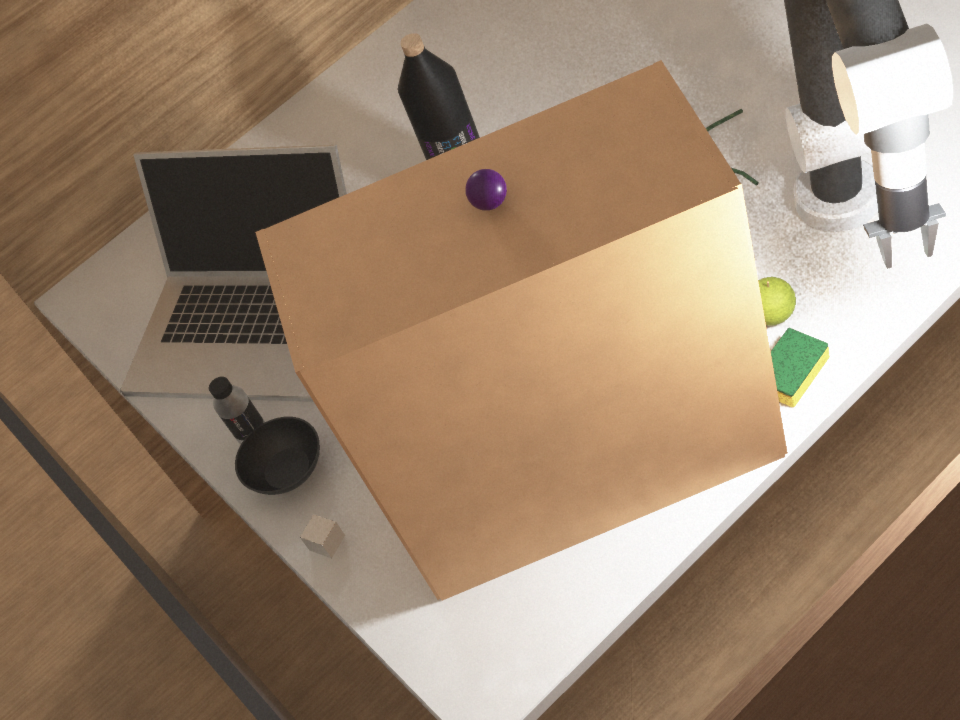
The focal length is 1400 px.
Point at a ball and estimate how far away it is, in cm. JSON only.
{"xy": [486, 189], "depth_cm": 142.4}
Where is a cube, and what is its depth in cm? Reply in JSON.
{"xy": [322, 536], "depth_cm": 183.5}
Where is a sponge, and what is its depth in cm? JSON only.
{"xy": [797, 364], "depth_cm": 180.5}
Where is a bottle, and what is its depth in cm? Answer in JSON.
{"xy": [234, 408], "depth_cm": 194.3}
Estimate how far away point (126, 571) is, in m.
2.822
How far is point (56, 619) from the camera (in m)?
2.797
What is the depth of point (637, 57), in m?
2.277
